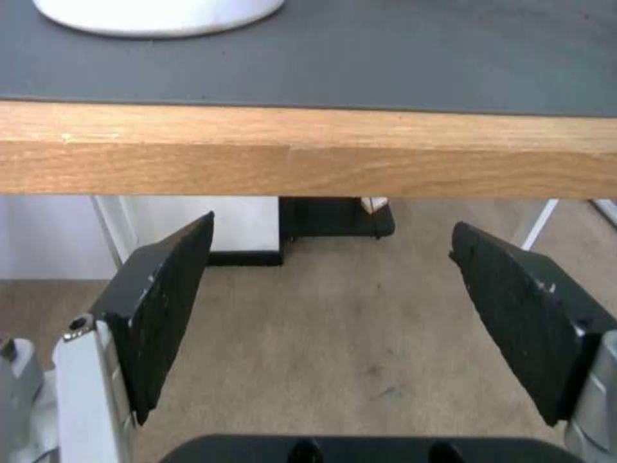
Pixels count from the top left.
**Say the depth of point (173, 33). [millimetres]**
It's 188 mm away.

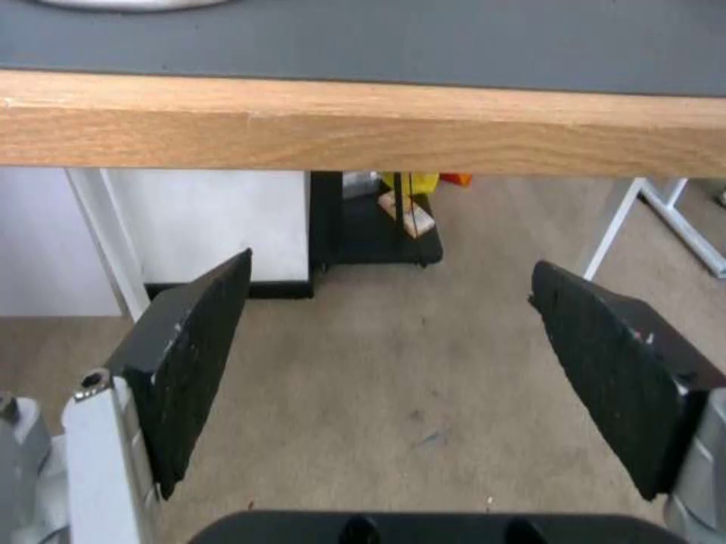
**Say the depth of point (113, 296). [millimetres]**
It's 1048 mm away.

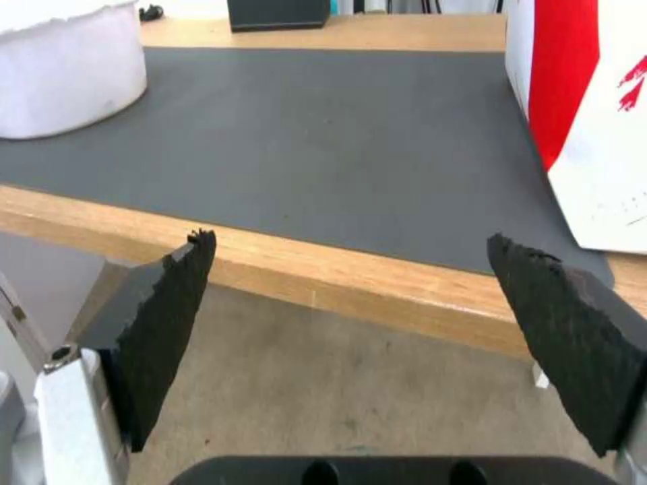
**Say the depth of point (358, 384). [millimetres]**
It's 1062 mm away.

